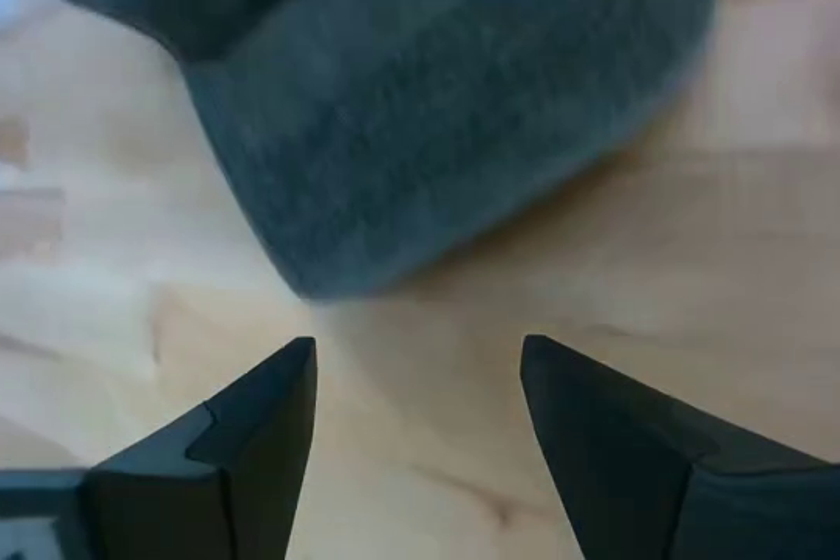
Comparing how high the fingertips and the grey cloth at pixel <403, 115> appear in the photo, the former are lower.
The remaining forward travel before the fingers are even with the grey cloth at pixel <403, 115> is 59 mm.
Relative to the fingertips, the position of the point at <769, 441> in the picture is lower.
